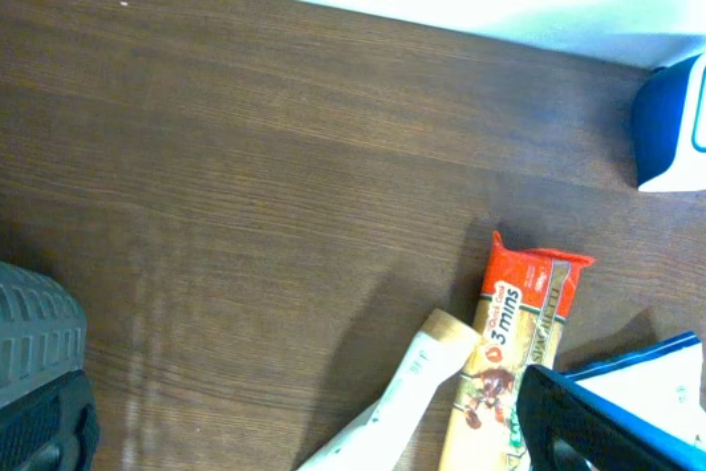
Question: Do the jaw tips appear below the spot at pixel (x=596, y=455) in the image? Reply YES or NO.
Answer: NO.

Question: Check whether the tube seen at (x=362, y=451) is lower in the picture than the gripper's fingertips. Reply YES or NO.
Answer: YES.

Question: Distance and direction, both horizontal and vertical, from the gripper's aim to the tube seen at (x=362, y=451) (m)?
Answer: right 0.047, down 0.261

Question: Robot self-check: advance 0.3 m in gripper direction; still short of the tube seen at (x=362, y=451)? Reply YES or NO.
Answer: NO.

